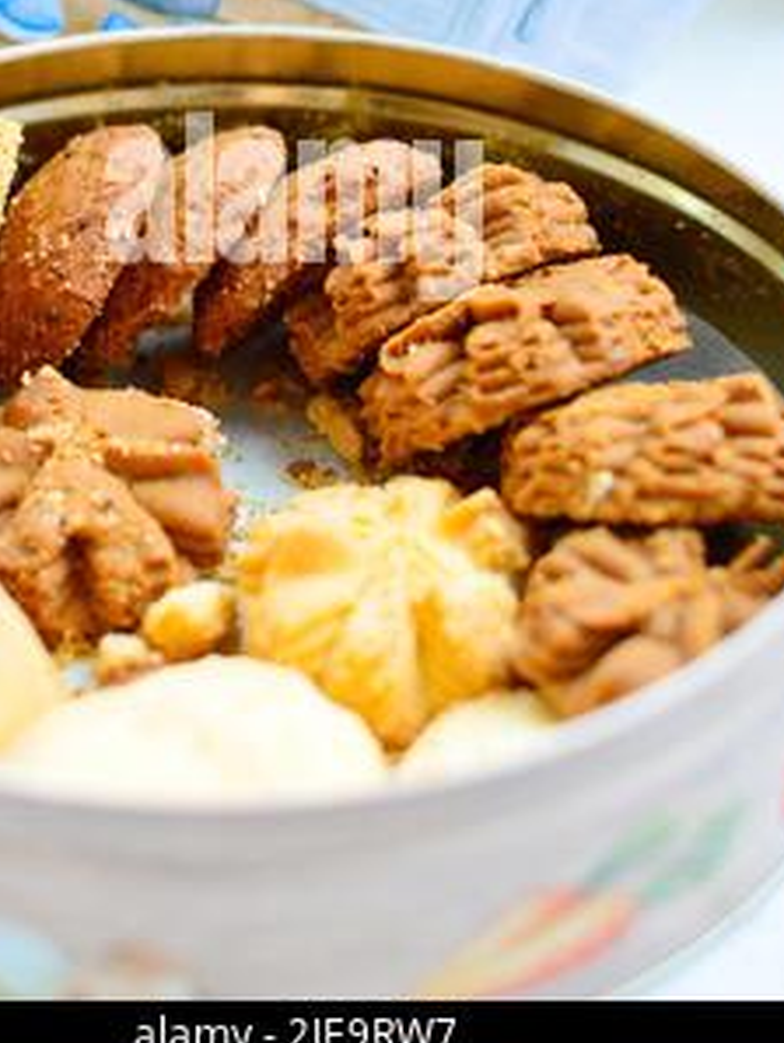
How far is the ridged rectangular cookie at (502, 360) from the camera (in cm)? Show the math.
Opposite edges: (360, 418), (668, 286)
Actual size ~ 4.5 cm
Apparent size = sqrt((668 - 360)**2 + (418 - 286)**2) = 335 px
Focal length ~ 3100 px
Distance = focal length * actual size / apparent size = 3100 * 4.5 / 335 = 41.6 cm
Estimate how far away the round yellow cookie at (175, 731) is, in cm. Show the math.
Opposite edges: (6, 758), (386, 758)
Actual size ~ 4.4 cm
Apparent size = 386 - 6 = 380 px
Distance = focal length * actual size / apparent size = 3100 * 4.4 / 380 = 35.9 cm
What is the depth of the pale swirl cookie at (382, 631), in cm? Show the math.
Opposite edges: (234, 566), (528, 566)
Actual size ~ 3.7 cm
Apparent size = 528 - 234 = 294 px
Distance = focal length * actual size / apparent size = 3100 * 3.7 / 294 = 39.0 cm
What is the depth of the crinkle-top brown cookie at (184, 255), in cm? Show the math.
Opposite edges: (266, 126), (81, 371)
Actual size ~ 4.4 cm
Apparent size = sqrt((266 - 81)**2 + (371 - 126)**2) = 307 px
Distance = focal length * actual size / apparent size = 3100 * 4.4 / 307 = 44.4 cm
